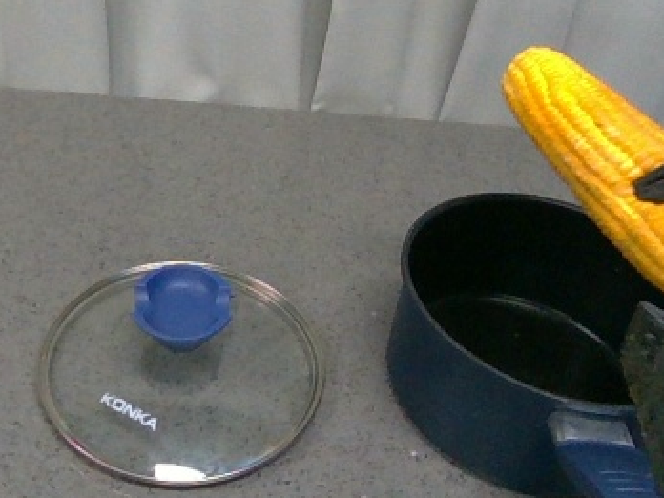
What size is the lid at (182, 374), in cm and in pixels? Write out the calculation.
Real span ≈ 16.8 cm
Endpoints: (41, 374), (323, 374)
Span in the image = 323 - 41 = 282 px
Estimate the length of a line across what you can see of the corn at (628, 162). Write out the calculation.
Real span ≈ 4.5 cm
Endpoints: (585, 209), (661, 128)
Span in the image = √((661 - 585)² + (209 - 128)²) = 111 px
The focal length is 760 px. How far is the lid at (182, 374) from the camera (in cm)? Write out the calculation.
Depth = focal length × real span / span in the image = 760 × 16.8 / 282 = 45.3 cm
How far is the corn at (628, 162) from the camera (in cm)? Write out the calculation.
Depth = focal length × real span / span in the image = 760 × 4.5 / 111 = 30.8 cm
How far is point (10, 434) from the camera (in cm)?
41.5
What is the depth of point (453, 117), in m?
0.749
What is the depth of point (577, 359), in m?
0.482
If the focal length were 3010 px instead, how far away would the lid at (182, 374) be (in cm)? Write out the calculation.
Depth = focal length × real span / span in the image = 3010 × 16.8 / 282 = 179.3 cm
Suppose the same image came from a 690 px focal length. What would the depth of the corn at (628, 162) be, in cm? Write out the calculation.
Depth = focal length × real span / span in the image = 690 × 4.5 / 111 = 28.0 cm
